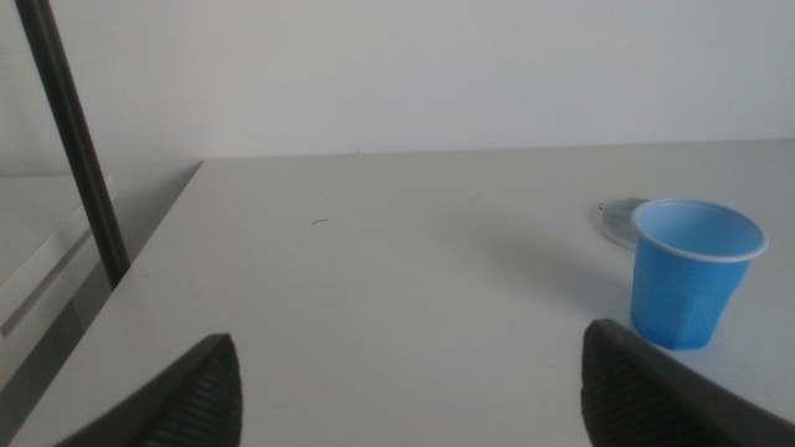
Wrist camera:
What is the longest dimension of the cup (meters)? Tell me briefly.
0.092m end to end.
